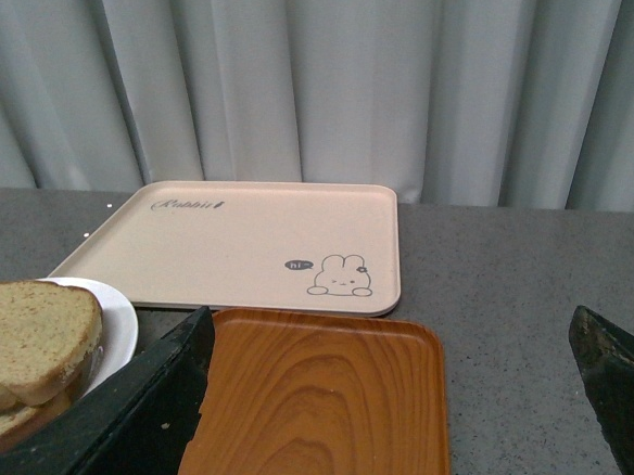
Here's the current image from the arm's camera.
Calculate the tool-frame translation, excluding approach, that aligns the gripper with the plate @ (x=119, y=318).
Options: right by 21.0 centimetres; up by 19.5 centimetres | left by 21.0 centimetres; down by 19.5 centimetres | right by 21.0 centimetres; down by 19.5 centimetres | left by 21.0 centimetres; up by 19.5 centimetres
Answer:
left by 21.0 centimetres; down by 19.5 centimetres
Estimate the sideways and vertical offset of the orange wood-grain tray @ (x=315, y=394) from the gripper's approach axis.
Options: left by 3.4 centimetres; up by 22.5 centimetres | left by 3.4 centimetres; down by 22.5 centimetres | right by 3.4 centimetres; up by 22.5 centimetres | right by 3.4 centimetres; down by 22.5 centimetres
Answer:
left by 3.4 centimetres; down by 22.5 centimetres
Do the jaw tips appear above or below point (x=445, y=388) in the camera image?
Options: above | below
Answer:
above
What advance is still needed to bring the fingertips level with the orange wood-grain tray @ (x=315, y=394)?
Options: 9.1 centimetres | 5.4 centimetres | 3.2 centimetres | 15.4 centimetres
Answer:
15.4 centimetres
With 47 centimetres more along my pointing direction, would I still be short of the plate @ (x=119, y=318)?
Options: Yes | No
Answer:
No
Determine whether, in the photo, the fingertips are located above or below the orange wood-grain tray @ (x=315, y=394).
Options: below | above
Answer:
above
